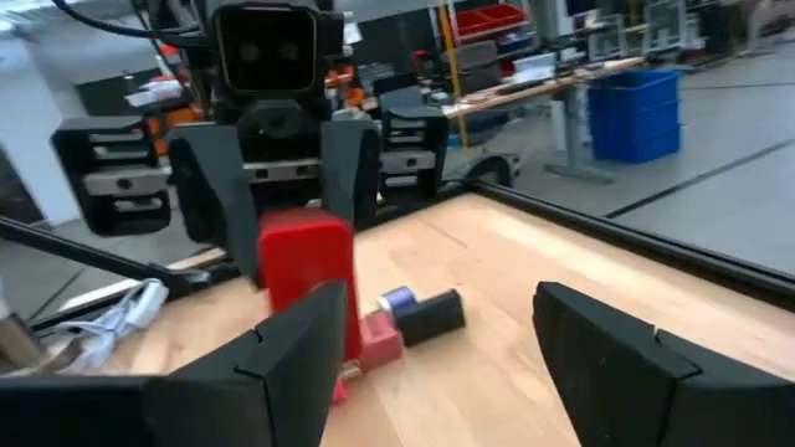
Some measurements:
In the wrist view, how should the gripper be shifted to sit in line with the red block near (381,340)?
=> The offset is 2.6 cm to the left and 16.0 cm down.
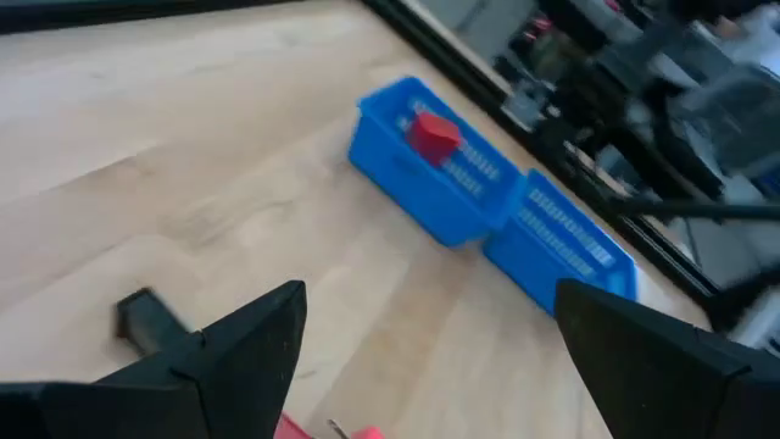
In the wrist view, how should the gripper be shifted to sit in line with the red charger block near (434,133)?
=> The offset is 2.5 cm to the right and 1.1 cm up.
